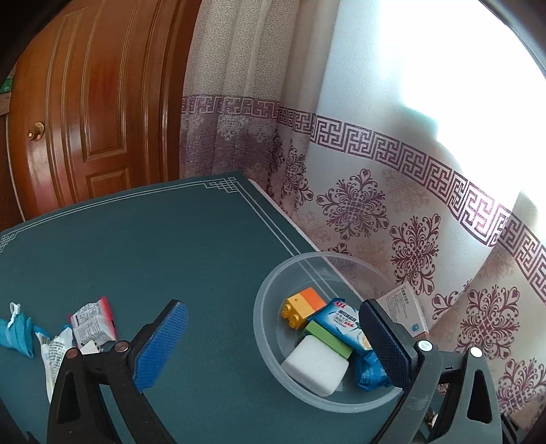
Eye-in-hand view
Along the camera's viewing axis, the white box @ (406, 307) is 223 millimeters out.
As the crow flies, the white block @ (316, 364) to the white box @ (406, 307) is 141 millimeters.
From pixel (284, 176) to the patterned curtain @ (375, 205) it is 262 millimeters.
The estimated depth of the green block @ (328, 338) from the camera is 204 millimeters.
